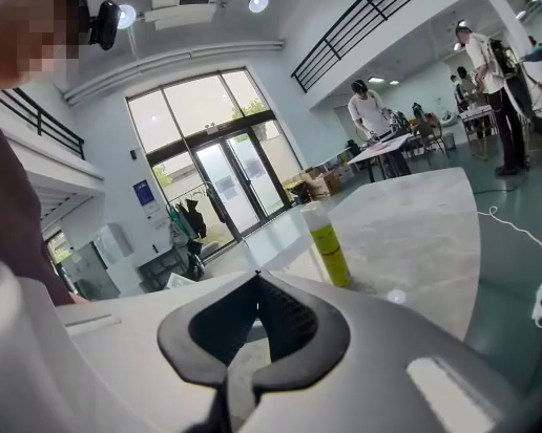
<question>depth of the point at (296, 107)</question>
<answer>Approx. 400.3 centimetres.</answer>
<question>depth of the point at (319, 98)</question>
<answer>Approx. 372.2 centimetres.</answer>
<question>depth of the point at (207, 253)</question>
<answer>Approx. 340.3 centimetres.</answer>
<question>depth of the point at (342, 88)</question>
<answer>Approx. 370.6 centimetres.</answer>
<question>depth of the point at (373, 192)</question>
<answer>Approx. 82.5 centimetres.</answer>
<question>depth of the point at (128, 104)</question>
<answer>Approx. 234.7 centimetres.</answer>
